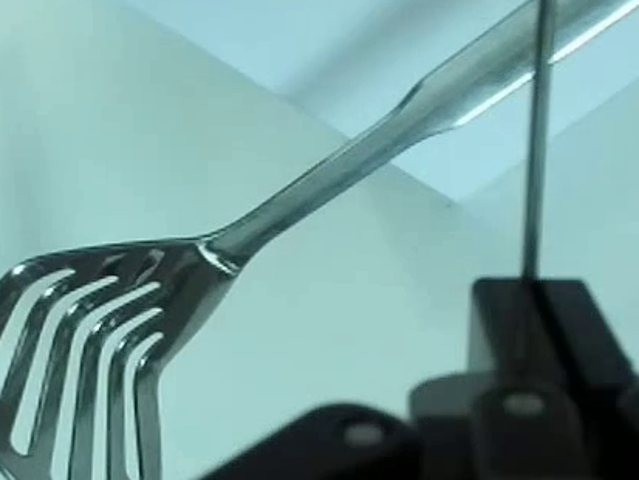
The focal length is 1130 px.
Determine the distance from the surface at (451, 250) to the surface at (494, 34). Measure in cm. 20.4 cm
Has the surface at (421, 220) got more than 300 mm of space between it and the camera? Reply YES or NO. YES
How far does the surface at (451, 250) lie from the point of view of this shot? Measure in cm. 50.1 cm
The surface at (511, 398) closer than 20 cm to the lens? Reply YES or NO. YES
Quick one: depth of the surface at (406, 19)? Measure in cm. 38.4 cm
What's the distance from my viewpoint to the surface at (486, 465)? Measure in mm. 110 mm
